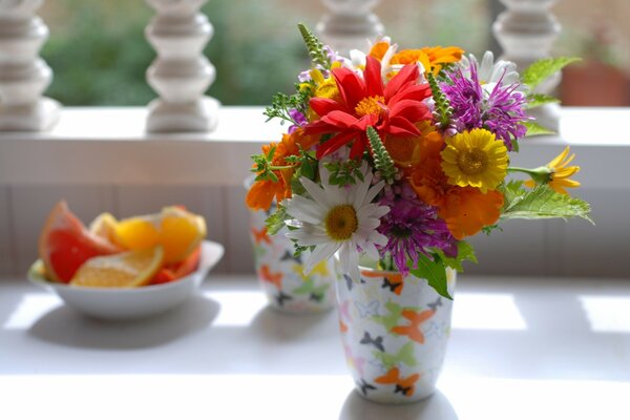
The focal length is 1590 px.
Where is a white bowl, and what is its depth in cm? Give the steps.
Pixel: (131, 297)
Opposite edges: (30, 280), (219, 259)
Span in pixels = √((219 − 30)² + (280 − 259)²) = 190 px
True span ≈ 16.7 cm
Depth = focal length × true span / span in pixels = 1590 × 16.7 / 190 = 139.8 cm
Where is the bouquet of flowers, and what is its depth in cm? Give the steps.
Pixel: (406, 158)
Opposite edges: (252, 170), (567, 148)
Span in pixels = √((567 − 252)² + (170 − 148)²) = 316 px
True span ≈ 22.5 cm
Depth = focal length × true span / span in pixels = 1590 × 22.5 / 316 = 113.2 cm
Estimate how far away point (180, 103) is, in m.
1.54
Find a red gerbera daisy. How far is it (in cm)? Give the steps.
Pixel: (370, 107)
Opposite edges: (305, 131), (428, 86)
Span in pixels = √((428 − 305)² + (131 − 86)²) = 131 px
True span ≈ 9.4 cm
Depth = focal length × true span / span in pixels = 1590 × 9.4 / 131 = 114.1 cm
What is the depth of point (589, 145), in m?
1.46
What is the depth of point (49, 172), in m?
1.53
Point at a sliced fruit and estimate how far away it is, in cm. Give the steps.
Pixel: (120, 269)
Opposite edges: (70, 281), (161, 260)
Span in pixels = √((161 − 70)² + (281 − 260)²) = 93 px
True span ≈ 8.2 cm
Depth = focal length × true span / span in pixels = 1590 × 8.2 / 93 = 140.2 cm
